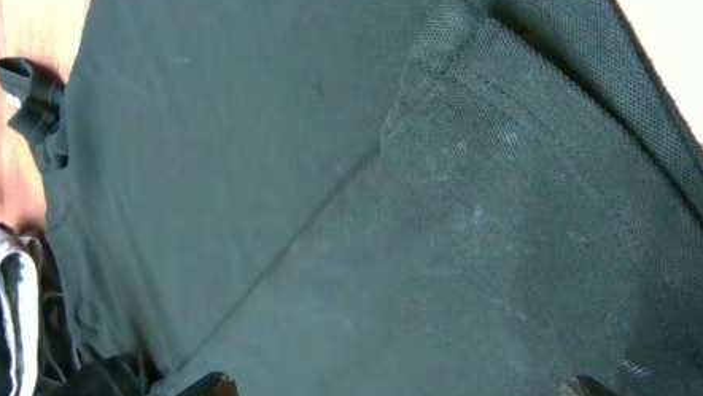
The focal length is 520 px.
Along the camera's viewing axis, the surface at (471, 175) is sixteen centimetres out.
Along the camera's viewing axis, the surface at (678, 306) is twelve centimetres out.
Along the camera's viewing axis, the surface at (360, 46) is eighteen centimetres out.
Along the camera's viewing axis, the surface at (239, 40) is twenty-three centimetres out.
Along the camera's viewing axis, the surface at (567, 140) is thirteen centimetres out.
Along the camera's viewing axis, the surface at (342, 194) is twenty-one centimetres out.
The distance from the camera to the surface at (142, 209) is thirty-eight centimetres.
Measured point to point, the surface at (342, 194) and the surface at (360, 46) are six centimetres apart.
